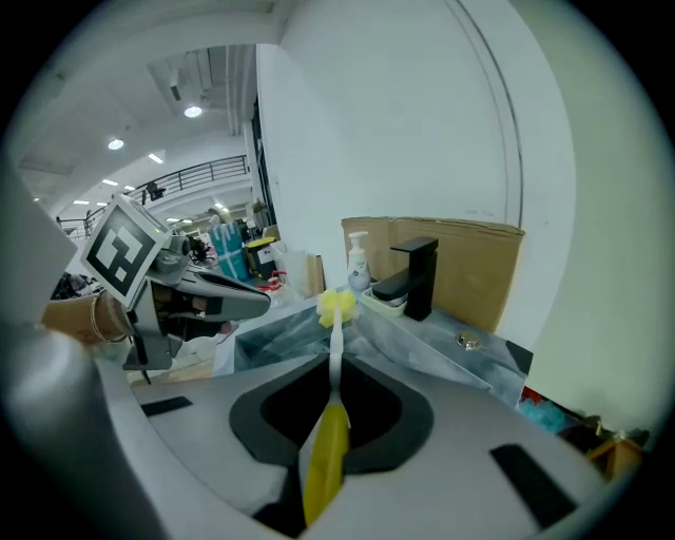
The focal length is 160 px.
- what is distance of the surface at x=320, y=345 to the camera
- It's 0.464 m away.
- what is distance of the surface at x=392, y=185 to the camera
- It's 0.425 m away.
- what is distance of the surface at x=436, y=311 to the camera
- It's 0.338 m away.
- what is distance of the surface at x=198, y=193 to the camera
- It's 4.201 m away.
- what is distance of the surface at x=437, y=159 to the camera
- It's 0.290 m away.
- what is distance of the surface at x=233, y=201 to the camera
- It's 5.026 m away.
